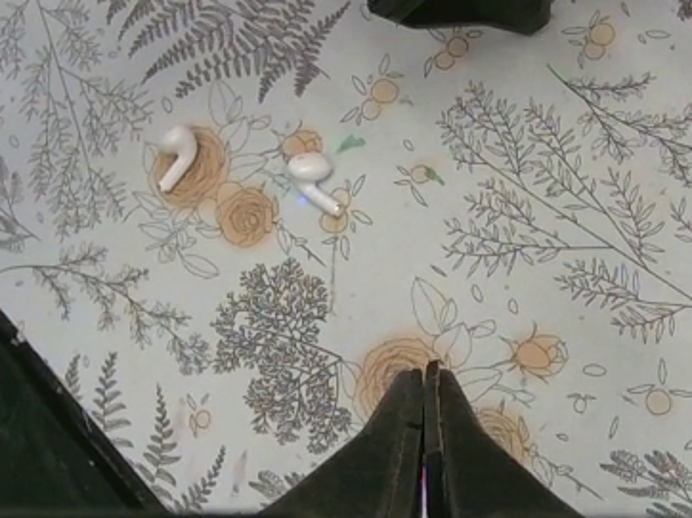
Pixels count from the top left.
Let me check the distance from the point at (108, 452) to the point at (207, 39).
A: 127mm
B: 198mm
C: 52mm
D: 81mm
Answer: B
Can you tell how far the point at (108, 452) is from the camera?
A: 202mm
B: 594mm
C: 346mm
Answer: C
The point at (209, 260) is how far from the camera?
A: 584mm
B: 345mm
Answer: B
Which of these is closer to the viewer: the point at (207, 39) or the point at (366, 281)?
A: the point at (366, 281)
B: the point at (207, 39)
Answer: A
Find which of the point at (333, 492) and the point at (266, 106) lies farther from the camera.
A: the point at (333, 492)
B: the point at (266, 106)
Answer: B
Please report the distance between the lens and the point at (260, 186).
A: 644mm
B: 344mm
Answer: B
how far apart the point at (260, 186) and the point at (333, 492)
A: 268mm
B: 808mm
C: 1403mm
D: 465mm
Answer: A
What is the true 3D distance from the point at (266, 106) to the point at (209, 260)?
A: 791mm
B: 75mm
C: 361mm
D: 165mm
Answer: B
